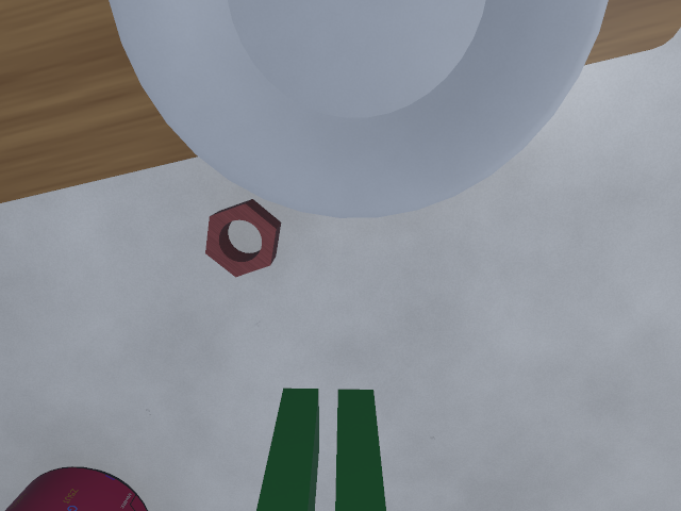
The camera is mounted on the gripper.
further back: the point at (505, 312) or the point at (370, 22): The point at (505, 312).
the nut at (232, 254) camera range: 7 inches.
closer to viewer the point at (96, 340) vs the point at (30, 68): The point at (30, 68).
